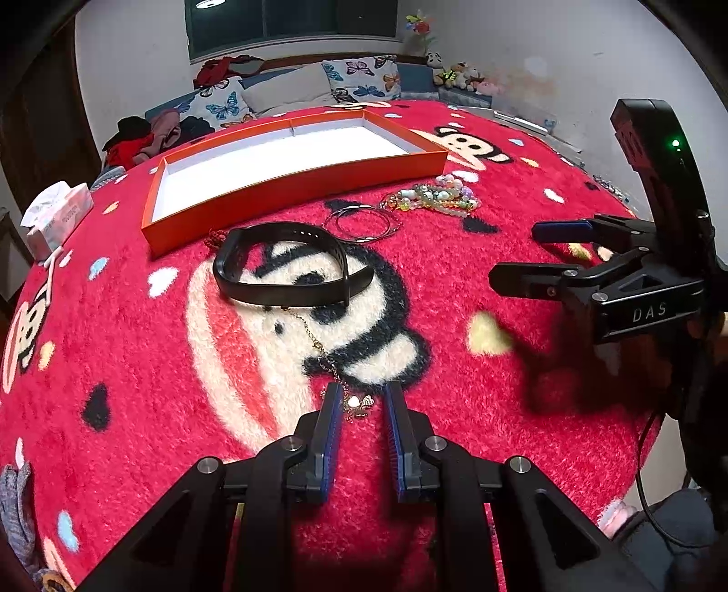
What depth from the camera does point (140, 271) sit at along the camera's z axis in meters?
0.174

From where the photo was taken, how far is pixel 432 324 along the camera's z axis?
0.153 metres

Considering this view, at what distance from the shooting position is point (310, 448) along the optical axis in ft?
0.254

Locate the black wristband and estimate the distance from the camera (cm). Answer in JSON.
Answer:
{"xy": [282, 269], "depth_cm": 17.4}

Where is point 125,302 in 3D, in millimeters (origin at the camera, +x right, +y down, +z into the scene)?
(-182, -11, 155)

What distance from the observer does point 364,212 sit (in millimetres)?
217

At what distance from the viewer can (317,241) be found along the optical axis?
0.185 meters

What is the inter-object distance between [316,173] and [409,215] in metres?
0.085

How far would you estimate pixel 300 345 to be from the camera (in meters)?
0.143

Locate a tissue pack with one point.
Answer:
[57,216]

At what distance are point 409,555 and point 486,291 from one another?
156 millimetres

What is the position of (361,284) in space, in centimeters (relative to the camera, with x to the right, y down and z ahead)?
(-0.2, -1.9, 16.1)

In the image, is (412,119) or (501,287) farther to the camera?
(412,119)

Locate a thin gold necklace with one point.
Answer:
[314,342]

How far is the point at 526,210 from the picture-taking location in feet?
0.784

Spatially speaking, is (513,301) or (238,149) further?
(238,149)

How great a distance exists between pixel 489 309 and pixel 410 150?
0.243 m

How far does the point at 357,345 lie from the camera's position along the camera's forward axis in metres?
0.144

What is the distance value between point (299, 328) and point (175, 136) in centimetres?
158.2

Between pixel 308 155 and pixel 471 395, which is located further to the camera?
pixel 308 155
